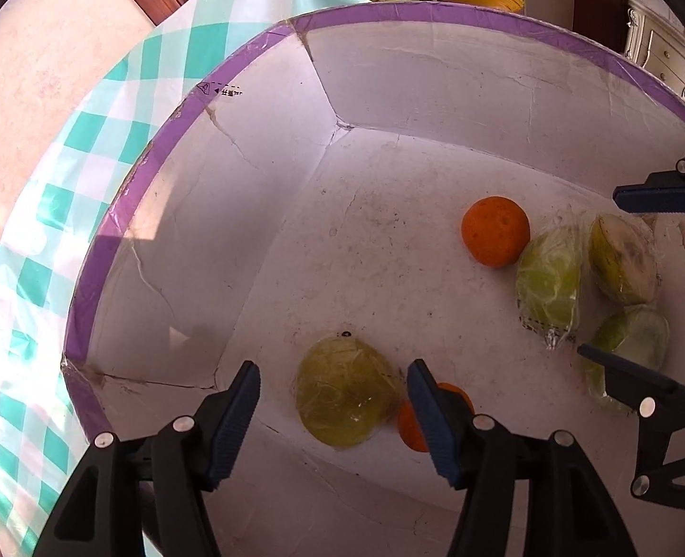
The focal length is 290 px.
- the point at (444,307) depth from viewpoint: 163 mm.
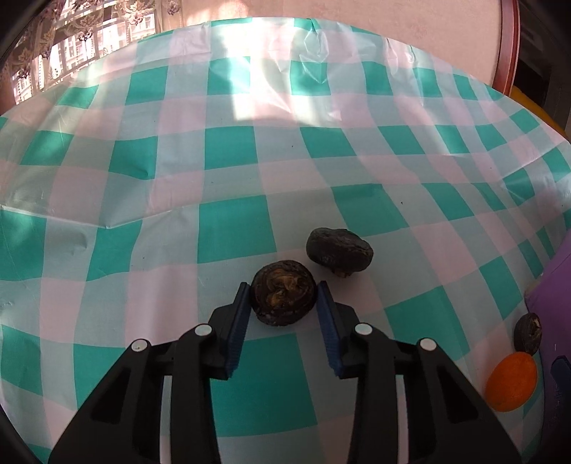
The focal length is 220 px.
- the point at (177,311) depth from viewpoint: 121 mm.
